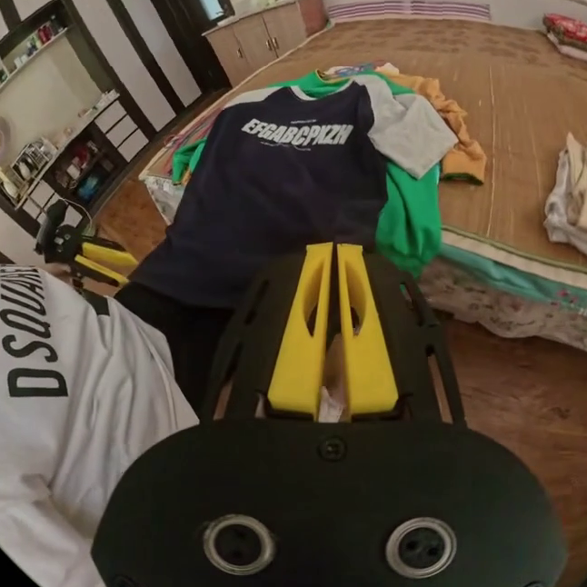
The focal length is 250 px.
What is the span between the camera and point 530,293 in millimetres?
330

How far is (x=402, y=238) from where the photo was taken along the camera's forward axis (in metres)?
0.397

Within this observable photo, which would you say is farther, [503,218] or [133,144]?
[133,144]

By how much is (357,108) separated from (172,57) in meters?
3.496

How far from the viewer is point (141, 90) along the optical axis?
2.158 metres

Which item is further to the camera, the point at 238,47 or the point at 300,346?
the point at 238,47

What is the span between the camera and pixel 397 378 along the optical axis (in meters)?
0.065

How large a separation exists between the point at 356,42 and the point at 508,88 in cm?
101.6

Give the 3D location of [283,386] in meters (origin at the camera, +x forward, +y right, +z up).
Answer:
(0.069, -0.003, -0.025)

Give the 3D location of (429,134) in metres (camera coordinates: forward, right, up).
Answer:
(0.405, 0.275, 0.321)

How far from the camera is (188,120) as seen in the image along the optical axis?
2.649m

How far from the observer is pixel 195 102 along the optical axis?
2753 mm

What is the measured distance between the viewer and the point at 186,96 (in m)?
2.639

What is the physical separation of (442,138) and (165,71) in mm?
3608

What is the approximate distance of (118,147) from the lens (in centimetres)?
233.8

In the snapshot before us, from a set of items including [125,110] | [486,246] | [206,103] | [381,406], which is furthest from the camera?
[206,103]

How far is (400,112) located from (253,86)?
97.8cm

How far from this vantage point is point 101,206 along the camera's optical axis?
2472 millimetres

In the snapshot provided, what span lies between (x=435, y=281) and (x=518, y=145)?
412 millimetres

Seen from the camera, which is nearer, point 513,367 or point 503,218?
point 503,218

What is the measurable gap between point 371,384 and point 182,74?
13.048ft

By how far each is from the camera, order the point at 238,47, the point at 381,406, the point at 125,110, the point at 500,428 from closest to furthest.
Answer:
the point at 381,406 < the point at 500,428 < the point at 238,47 < the point at 125,110

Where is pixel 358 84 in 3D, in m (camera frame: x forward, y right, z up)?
(0.496, 0.154, 0.528)
